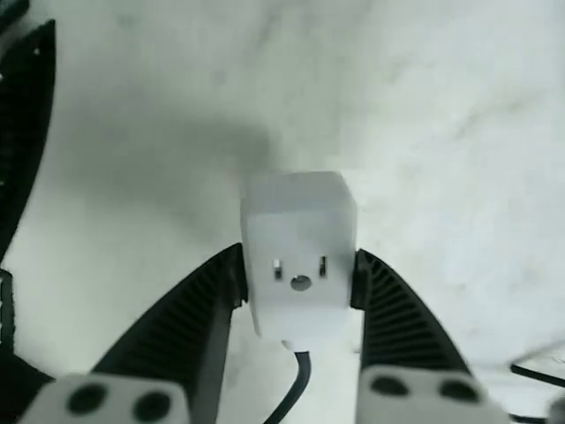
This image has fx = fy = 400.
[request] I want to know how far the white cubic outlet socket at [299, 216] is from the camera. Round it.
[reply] 11cm.
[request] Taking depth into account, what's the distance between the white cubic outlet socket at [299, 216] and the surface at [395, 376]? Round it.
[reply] 5cm.
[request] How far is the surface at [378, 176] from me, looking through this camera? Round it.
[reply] 15cm.
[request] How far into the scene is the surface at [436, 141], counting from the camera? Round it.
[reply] 14cm.
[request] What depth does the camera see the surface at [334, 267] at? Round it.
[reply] 12cm.
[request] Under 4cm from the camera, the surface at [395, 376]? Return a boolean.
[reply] False
